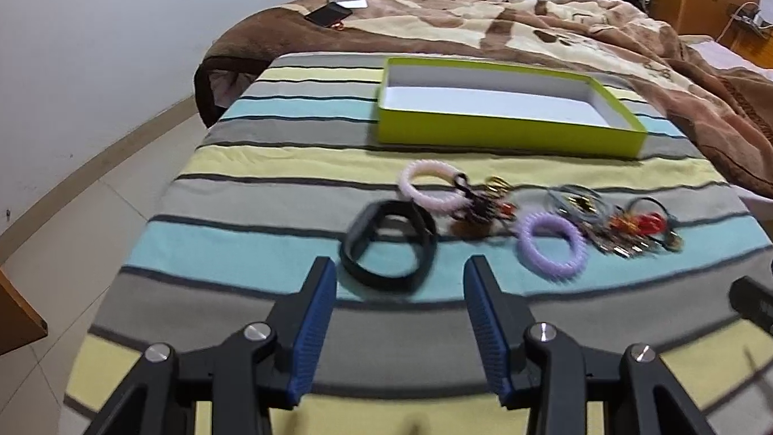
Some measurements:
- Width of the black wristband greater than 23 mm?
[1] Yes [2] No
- [1]
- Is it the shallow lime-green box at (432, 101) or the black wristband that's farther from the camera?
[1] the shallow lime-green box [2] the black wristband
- [1]
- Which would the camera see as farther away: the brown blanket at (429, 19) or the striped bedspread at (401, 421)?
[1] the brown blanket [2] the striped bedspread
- [1]
